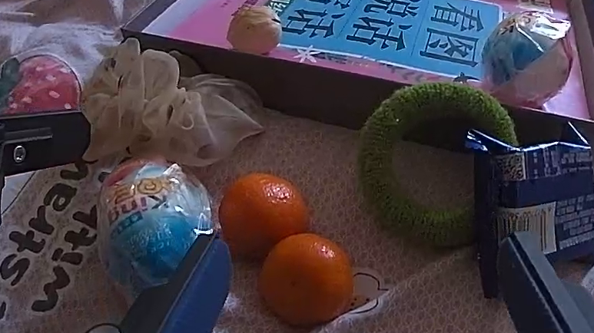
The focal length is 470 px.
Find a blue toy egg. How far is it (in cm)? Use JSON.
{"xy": [526, 58], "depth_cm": 23.1}
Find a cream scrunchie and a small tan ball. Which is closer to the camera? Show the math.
Cream scrunchie: pixel (157, 107), depth ≈ 19.7 cm
Small tan ball: pixel (253, 28), depth ≈ 28.3 cm
Compare the depths: 19.7 < 28.3
Answer: cream scrunchie
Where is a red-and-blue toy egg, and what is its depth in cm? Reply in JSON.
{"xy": [154, 222], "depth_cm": 16.2}
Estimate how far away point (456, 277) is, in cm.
19.4
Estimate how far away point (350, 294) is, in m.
0.181
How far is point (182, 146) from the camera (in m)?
0.200
